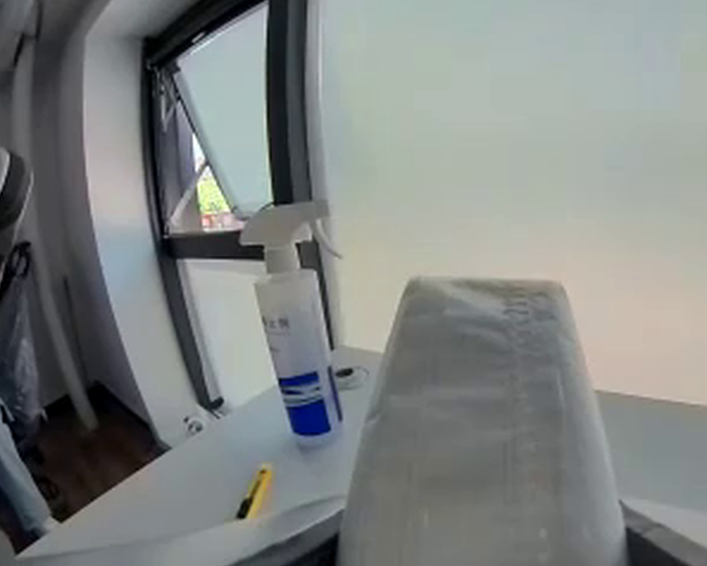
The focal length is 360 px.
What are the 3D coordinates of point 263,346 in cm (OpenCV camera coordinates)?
(-35.0, 23.3, 143.3)

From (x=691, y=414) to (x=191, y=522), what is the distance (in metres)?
0.547

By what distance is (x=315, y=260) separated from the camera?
108.5 cm

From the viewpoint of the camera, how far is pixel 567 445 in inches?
2.94

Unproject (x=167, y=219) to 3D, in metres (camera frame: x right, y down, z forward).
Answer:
(-0.830, -0.282, 1.663)

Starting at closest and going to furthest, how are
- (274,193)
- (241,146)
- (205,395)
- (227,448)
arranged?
(227,448)
(274,193)
(241,146)
(205,395)

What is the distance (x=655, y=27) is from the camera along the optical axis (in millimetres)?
450

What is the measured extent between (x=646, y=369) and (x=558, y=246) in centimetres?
34.2

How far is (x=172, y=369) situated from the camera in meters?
1.745

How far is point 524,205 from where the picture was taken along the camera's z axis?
697 millimetres

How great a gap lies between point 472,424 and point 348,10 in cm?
110.7

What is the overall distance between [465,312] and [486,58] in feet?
2.590

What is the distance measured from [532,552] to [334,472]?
0.313 m

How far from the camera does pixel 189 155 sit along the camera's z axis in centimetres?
169.3

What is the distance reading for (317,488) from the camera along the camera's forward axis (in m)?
0.318

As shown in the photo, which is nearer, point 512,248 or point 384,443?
point 384,443

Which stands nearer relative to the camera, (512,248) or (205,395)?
(512,248)

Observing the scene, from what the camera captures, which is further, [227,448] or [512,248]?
[512,248]

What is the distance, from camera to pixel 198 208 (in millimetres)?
1697

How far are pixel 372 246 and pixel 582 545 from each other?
954 mm

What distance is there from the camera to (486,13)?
66.3 cm

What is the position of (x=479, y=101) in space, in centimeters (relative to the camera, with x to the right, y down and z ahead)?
(24.5, -40.1, 71.7)

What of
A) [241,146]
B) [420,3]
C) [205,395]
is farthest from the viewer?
[205,395]
